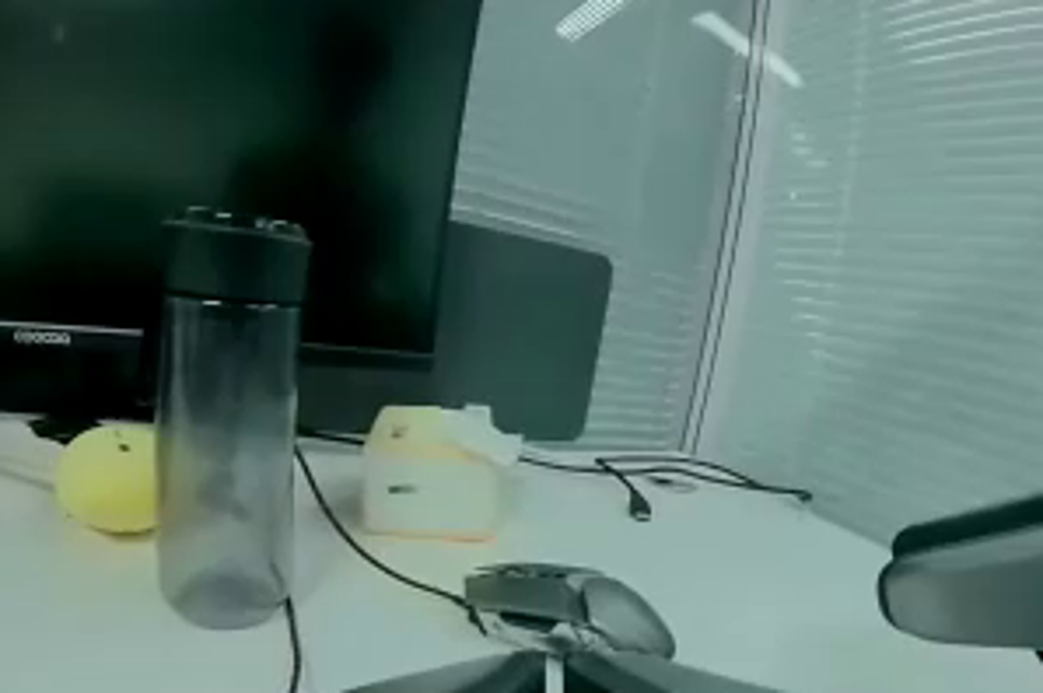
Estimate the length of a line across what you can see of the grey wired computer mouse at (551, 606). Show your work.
Physical size ≈ 9.9 cm
Edges: (469, 602), (654, 613)
Apparent size = √((654 − 469)² + (613 − 602)²) = 185 px
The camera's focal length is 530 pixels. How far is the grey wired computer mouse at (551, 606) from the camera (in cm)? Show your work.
Distance = focal length × physical size / apparent size = 530 × 9.9 / 185 = 28.4 cm
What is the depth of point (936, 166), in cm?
50.8
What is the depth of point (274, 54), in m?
0.335
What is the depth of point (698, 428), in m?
0.801
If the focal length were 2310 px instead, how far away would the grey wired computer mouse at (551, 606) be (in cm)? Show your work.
Distance = focal length × physical size / apparent size = 2310 × 9.9 / 185 = 123.6 cm
